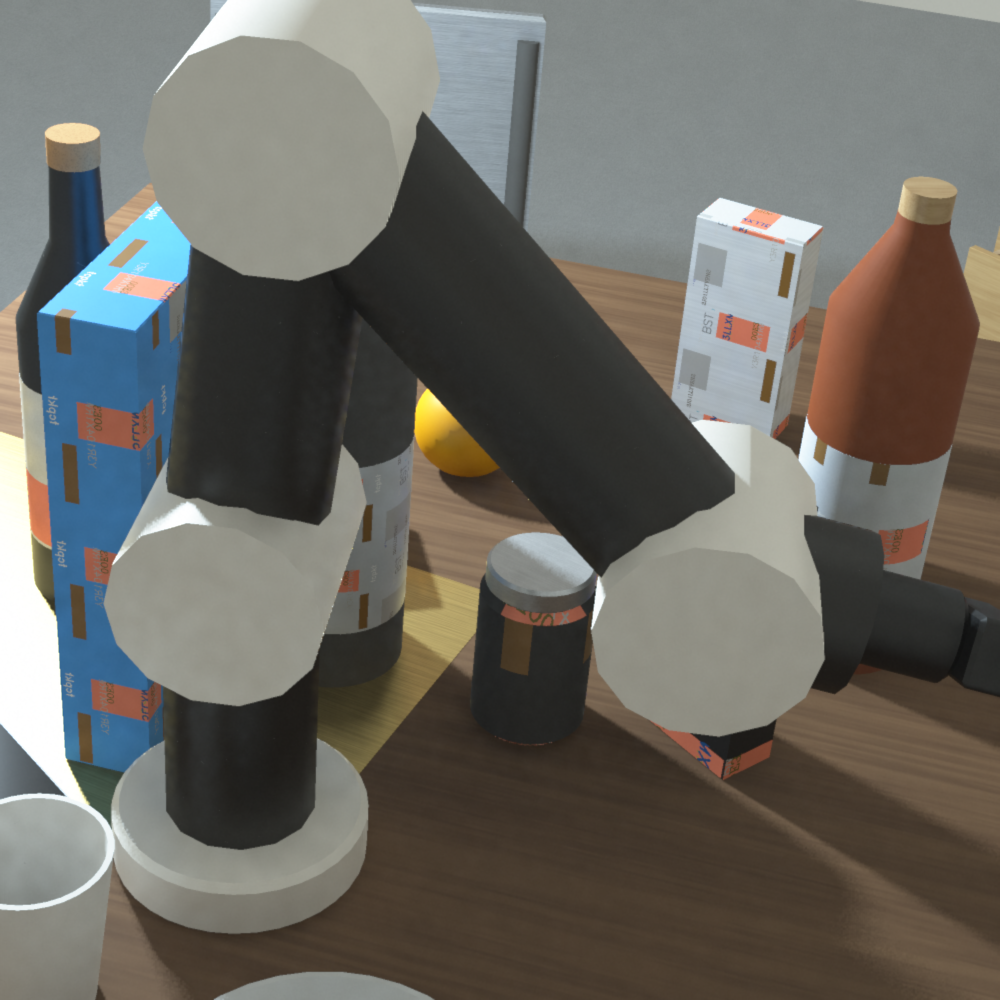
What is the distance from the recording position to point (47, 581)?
3.895ft

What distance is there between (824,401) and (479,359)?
0.376 meters

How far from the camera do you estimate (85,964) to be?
35.01 inches

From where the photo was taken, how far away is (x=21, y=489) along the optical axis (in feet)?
4.258

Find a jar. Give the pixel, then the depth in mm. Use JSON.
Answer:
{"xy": [533, 640], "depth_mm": 1061}

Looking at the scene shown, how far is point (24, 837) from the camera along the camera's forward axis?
91.1 centimetres

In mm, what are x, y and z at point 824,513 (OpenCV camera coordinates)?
(196, 8, 1141)

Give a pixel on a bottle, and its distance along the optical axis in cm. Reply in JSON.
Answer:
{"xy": [893, 381], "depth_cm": 107.9}

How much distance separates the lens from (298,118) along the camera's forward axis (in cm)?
73.5

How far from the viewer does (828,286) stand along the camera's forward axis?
374.7 cm

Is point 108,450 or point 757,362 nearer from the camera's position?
point 108,450

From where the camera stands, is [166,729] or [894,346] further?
[894,346]

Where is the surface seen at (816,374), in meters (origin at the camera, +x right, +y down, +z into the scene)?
(0.188, -0.075, 1.126)

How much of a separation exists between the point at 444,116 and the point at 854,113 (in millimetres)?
2382

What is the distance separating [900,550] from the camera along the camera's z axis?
1.144 metres

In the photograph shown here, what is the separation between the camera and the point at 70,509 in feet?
3.197

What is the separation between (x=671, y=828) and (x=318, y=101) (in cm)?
49.9

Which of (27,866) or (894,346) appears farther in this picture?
(894,346)

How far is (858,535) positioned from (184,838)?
0.377m
